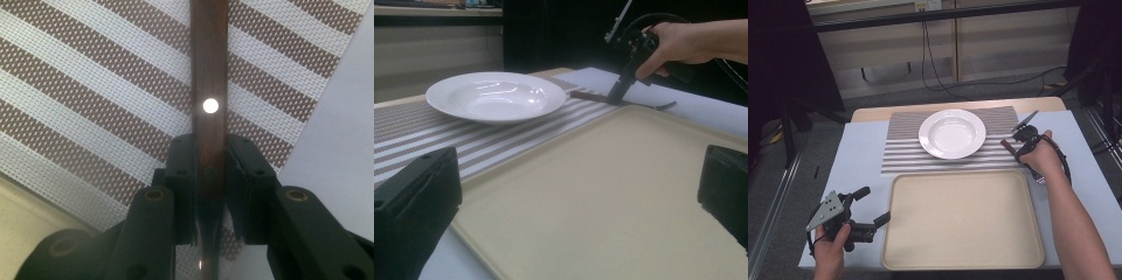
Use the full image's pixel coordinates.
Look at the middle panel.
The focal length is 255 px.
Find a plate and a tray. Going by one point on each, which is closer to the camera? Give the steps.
Plate: at (495, 95), depth ≈ 45.4 cm
Tray: at (610, 192), depth ≈ 26.0 cm
Comparison: 26.0 < 45.4
Closer: tray
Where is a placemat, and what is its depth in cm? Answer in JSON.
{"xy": [376, 134], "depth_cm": 32.6}
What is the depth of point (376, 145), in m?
0.305
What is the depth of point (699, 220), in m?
0.237
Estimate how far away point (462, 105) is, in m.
0.402
